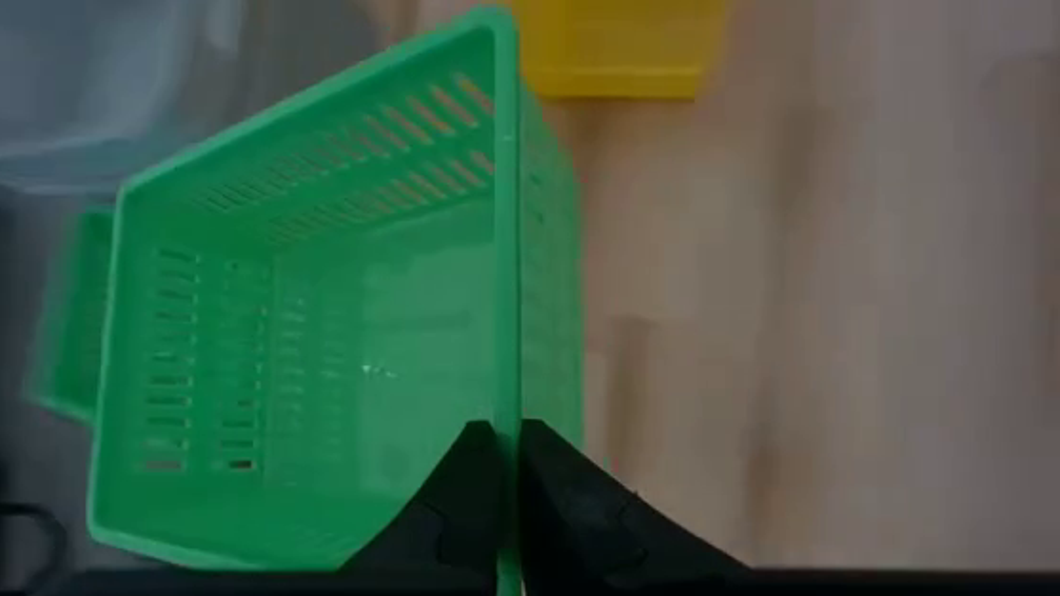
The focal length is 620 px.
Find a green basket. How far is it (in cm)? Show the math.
Position in the image: (67, 370)
Endpoints: (63, 411), (89, 209)
Size in pixels = √((89 − 63)² + (411 − 209)²) = 204 px
Real size ≈ 11.2 cm
Distance = focal length × real size ÷ size in pixels = 620 × 11.2 ÷ 204 = 34.0 cm
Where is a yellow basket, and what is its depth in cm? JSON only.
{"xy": [609, 48], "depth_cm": 42.8}
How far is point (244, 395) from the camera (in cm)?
22.4
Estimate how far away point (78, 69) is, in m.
0.367
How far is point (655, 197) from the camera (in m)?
0.404
